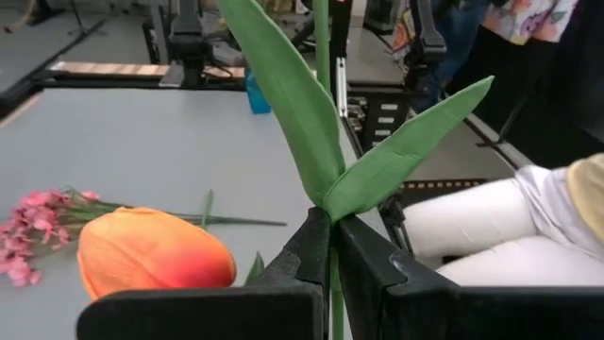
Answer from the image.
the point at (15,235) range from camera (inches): 15.4
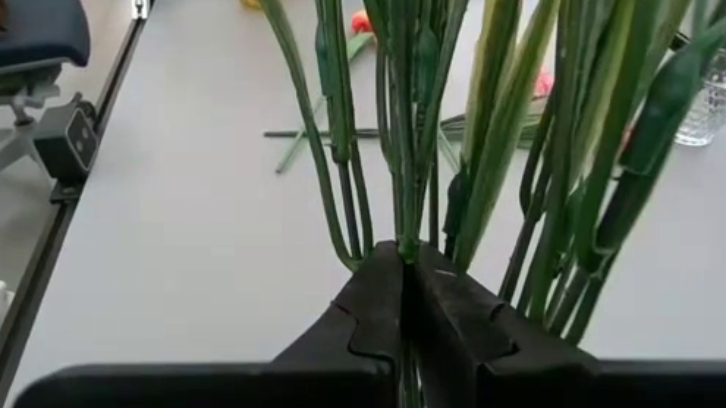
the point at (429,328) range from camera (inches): 3.3
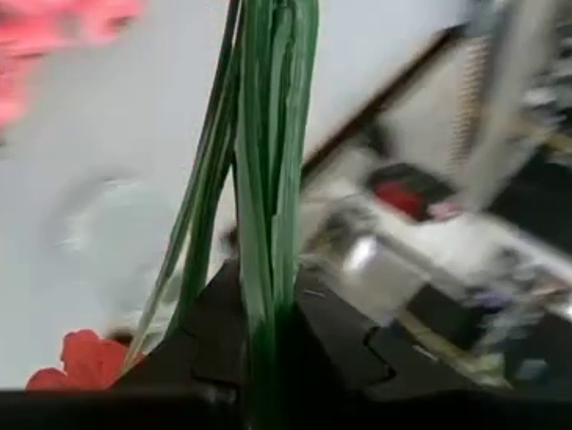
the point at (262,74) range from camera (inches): 3.6
